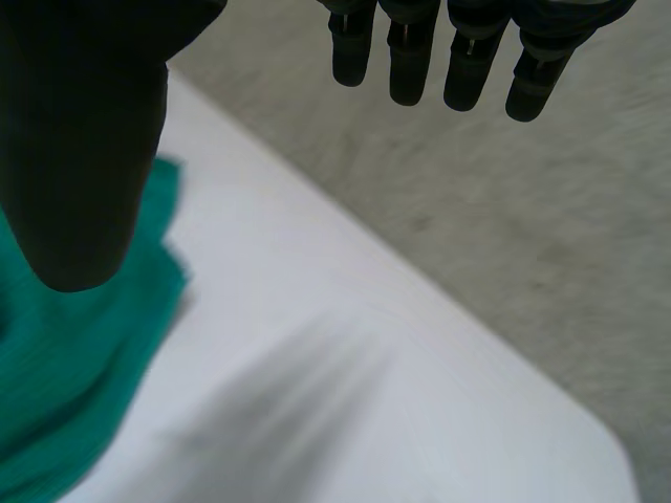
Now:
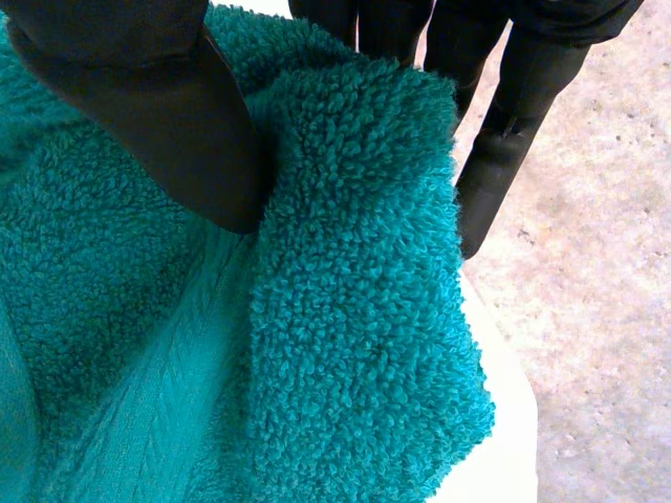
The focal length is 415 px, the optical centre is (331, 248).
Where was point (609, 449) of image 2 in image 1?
out of view
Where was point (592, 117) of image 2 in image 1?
[554, 172]
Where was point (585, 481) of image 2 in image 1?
out of view
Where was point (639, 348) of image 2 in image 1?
out of view
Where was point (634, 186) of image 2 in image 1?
[617, 216]
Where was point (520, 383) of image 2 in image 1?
[596, 430]
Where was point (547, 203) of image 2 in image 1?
[548, 254]
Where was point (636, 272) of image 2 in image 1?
[658, 291]
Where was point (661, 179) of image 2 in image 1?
[637, 204]
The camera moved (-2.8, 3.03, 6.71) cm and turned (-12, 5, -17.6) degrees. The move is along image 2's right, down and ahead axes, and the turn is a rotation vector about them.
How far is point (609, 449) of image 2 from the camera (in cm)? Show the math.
Same point in image 1: out of view, so can't triangulate
Estimated depth ≈ 61.2 cm
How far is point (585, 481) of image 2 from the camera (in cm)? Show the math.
Same point in image 1: out of view, so can't triangulate
Estimated depth ≈ 64.2 cm
